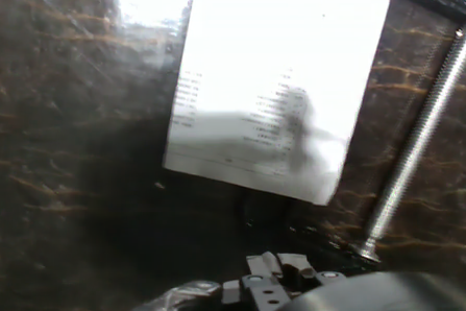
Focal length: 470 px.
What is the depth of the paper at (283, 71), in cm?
38.9
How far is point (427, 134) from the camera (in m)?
0.408
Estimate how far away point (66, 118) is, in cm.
40.1
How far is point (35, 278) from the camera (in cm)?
43.4
